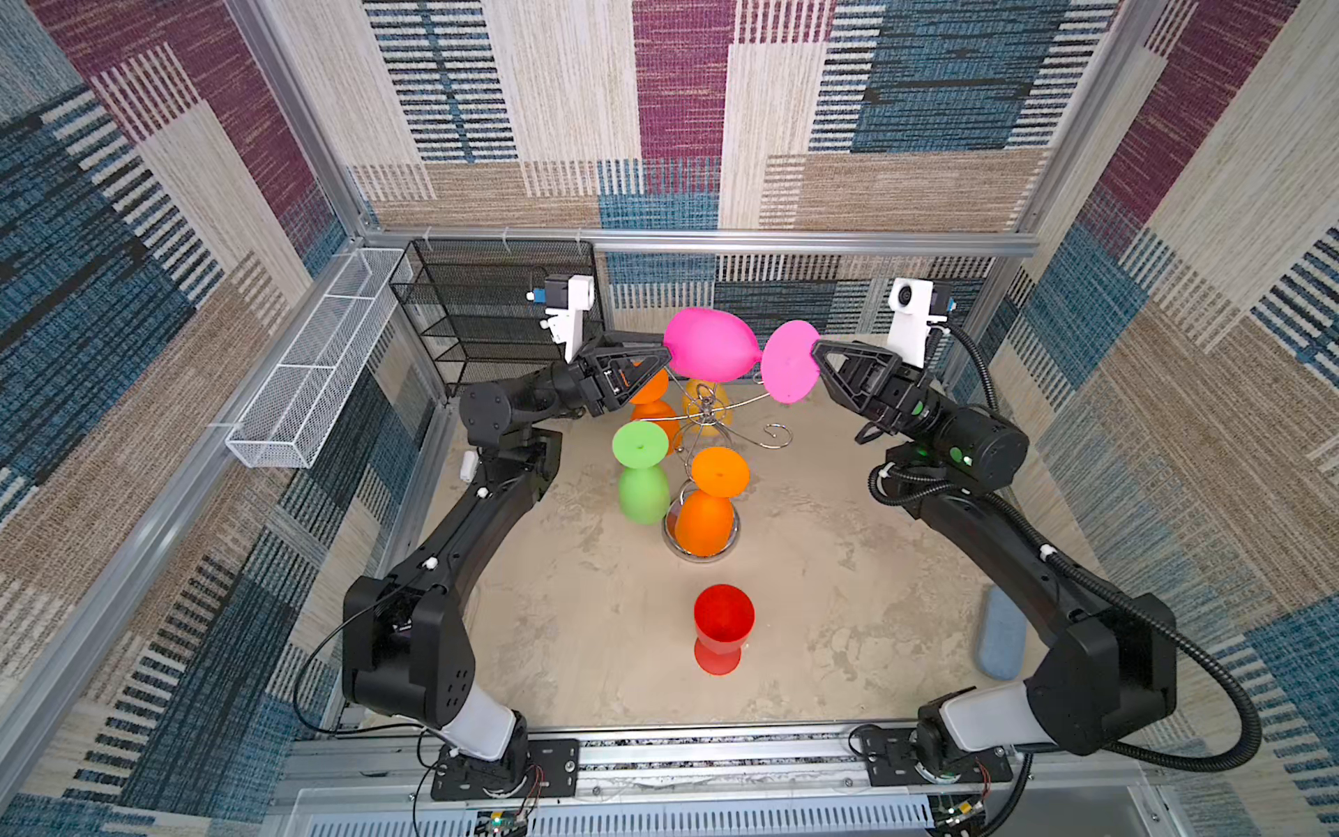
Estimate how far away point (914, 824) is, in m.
0.711
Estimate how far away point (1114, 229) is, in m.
0.794
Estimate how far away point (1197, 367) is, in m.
0.670
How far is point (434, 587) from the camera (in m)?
0.456
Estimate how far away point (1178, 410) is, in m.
0.697
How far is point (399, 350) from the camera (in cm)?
109.7
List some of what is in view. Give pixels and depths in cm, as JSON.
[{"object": "front orange wine glass", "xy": [704, 524], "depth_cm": 73.0}, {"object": "red wine glass", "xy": [724, 615], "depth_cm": 80.8}, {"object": "white wire mesh basket", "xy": [291, 416], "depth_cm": 72.0}, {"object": "green wine glass", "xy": [644, 495], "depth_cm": 77.5}, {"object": "chrome wine glass rack", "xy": [704, 557], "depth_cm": 96.5}]
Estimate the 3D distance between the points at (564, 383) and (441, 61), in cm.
55.2
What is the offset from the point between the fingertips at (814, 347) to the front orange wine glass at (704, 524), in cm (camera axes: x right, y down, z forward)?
-9.1, 20.7, 23.1
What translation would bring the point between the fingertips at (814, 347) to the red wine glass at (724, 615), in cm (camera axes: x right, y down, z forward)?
-5.6, 35.8, 30.8
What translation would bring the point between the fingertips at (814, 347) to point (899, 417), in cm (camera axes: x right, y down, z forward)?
7.8, 6.6, -0.3
